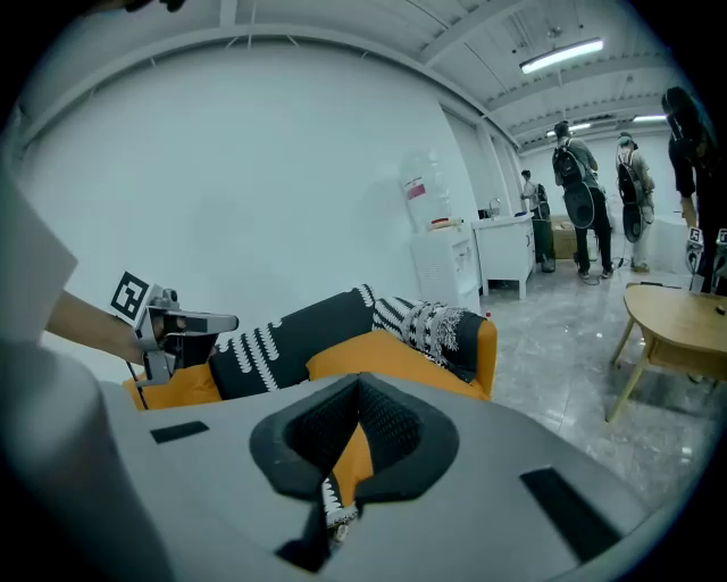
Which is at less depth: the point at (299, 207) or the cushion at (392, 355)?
The cushion at (392, 355)
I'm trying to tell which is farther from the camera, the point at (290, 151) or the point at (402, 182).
The point at (402, 182)
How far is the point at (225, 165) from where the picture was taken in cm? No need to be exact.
59 cm
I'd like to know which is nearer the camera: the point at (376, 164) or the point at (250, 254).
The point at (250, 254)
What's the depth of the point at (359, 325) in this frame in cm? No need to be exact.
85 cm
